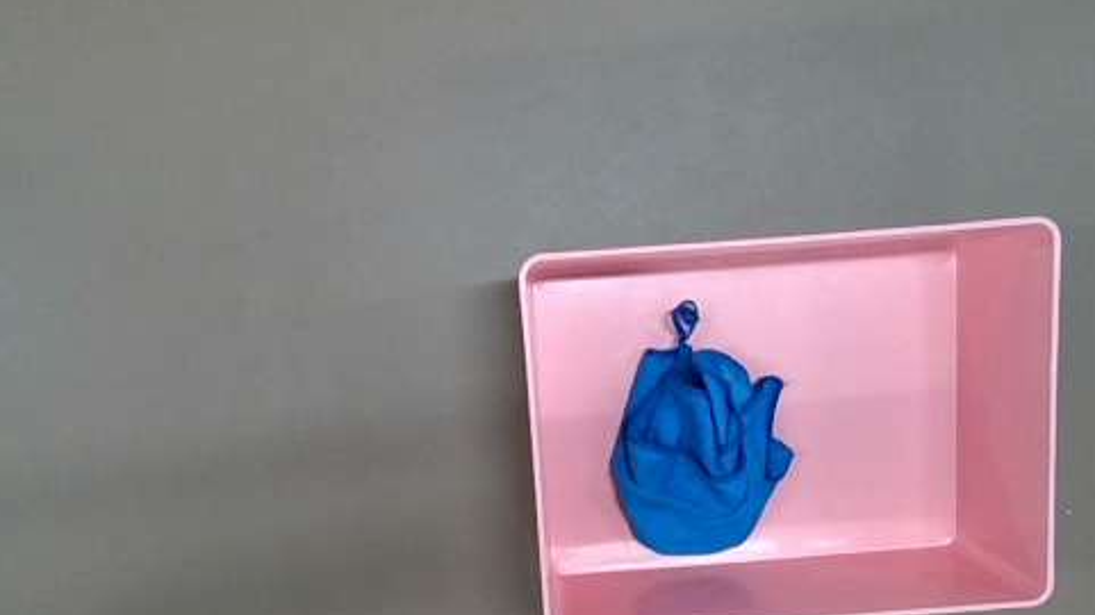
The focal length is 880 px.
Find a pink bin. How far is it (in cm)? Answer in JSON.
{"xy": [909, 340], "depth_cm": 61.8}
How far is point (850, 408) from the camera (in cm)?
62.6
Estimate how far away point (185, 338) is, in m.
0.62
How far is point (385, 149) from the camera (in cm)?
59.7
